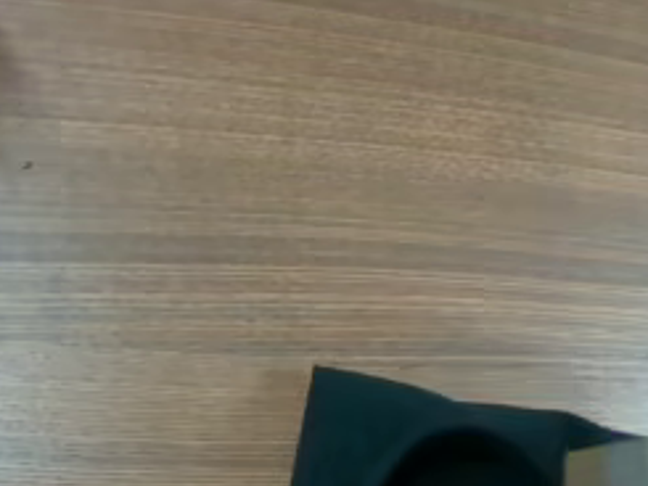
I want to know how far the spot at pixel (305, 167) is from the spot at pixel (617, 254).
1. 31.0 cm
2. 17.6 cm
2. 17.6 cm
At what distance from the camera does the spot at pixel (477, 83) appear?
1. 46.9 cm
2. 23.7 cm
1. 46.9 cm
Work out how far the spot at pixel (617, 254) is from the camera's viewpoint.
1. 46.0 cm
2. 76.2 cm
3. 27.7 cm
1. 46.0 cm
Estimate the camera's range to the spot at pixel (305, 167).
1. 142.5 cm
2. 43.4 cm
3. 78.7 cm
2. 43.4 cm
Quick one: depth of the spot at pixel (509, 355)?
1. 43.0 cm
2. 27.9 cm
1. 43.0 cm
